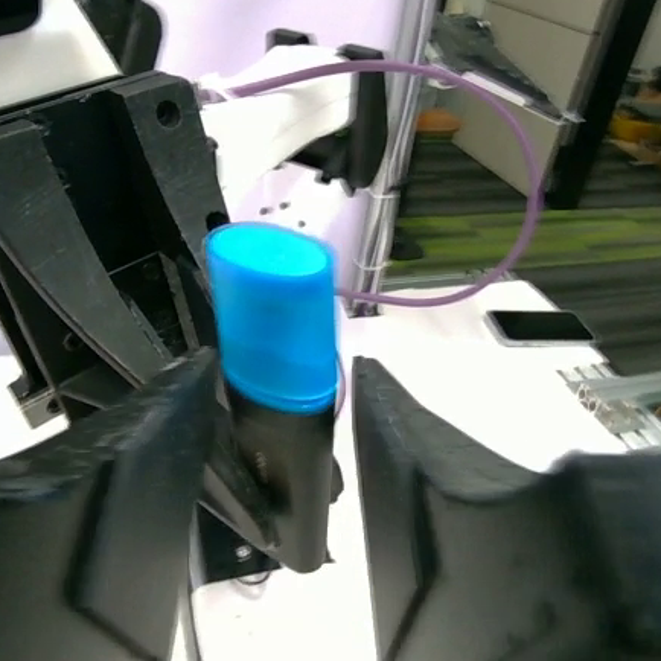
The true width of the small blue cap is 2.3 centimetres.
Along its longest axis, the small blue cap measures 3.6 centimetres.
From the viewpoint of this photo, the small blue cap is 10.2 centimetres away.
